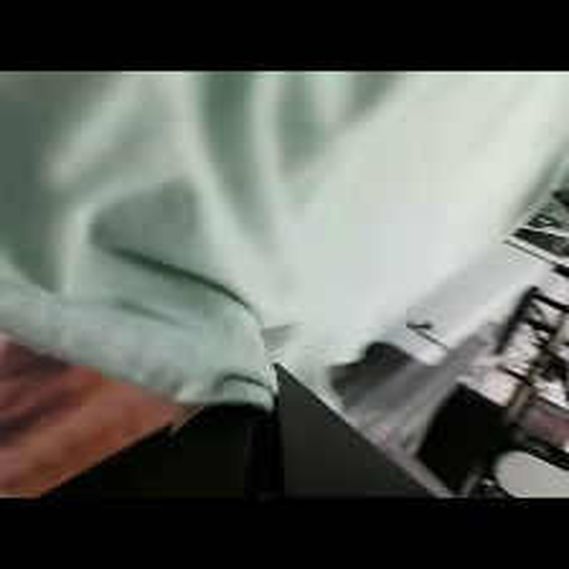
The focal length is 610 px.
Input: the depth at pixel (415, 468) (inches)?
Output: 22.8 inches
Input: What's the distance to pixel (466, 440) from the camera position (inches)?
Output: 27.7 inches
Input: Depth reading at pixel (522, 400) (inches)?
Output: 115.6 inches
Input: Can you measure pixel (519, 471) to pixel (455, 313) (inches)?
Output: 7.4 inches
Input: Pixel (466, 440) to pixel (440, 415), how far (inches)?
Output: 1.6 inches
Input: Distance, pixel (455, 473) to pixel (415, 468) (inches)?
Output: 6.0 inches
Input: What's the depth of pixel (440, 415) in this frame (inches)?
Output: 28.5 inches
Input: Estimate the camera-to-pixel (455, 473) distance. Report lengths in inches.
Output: 27.7 inches
